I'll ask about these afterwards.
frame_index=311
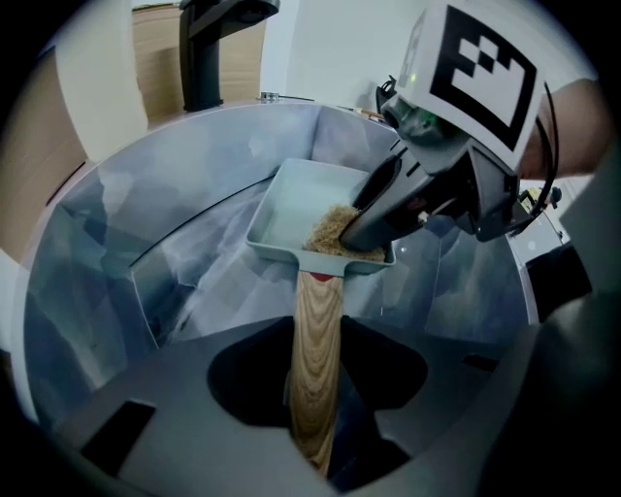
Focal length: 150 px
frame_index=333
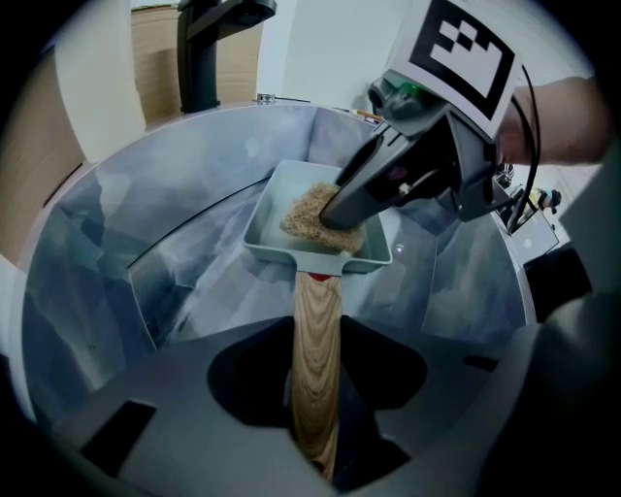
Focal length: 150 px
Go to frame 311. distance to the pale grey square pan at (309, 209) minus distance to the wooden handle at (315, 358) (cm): 14.8
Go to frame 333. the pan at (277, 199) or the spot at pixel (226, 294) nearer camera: spot at pixel (226, 294)
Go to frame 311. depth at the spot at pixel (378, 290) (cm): 16.4
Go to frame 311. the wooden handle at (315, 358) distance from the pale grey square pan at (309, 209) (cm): 19.7
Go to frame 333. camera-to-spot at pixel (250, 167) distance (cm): 21.7
